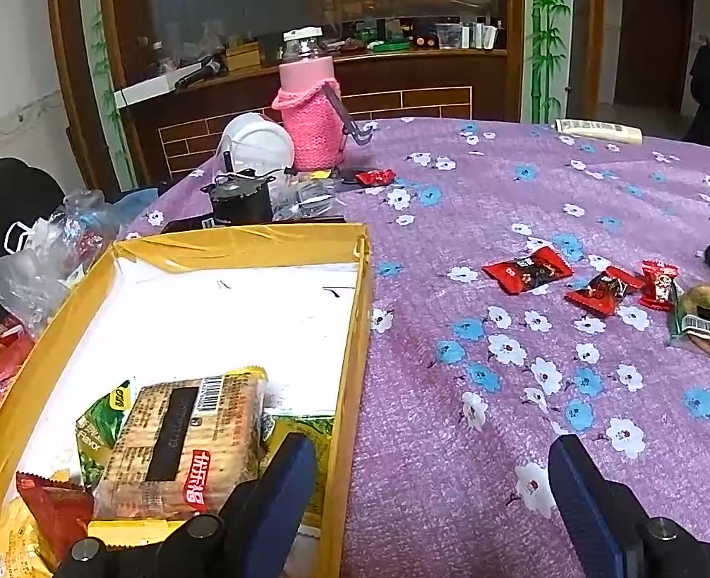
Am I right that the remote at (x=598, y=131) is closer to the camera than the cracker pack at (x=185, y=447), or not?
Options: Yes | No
No
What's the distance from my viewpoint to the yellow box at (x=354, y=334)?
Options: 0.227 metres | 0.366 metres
0.227 metres
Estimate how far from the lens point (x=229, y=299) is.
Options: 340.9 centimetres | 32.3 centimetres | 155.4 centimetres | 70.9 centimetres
32.3 centimetres
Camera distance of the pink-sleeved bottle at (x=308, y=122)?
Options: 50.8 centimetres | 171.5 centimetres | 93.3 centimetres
50.8 centimetres
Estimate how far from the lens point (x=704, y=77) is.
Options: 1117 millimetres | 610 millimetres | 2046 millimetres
2046 millimetres
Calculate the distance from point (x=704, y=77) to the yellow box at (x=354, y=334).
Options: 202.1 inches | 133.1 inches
133.1 inches
